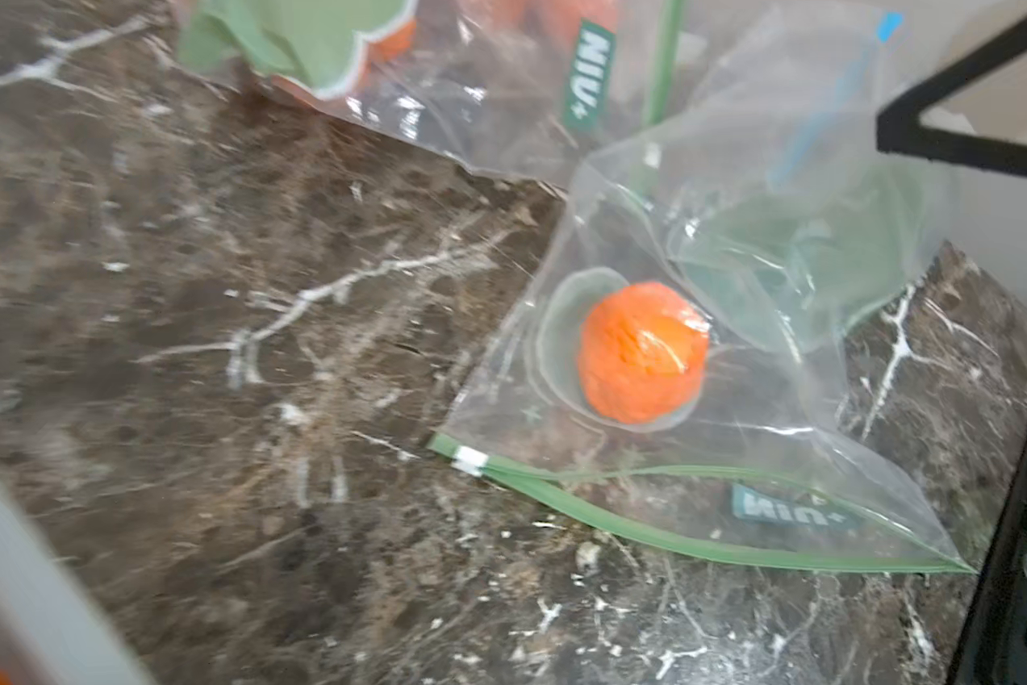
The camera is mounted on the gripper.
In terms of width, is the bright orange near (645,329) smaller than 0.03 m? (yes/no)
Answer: no
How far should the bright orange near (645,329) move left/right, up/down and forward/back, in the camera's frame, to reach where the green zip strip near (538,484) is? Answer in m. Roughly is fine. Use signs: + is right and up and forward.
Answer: [-0.05, -0.08, +0.01]
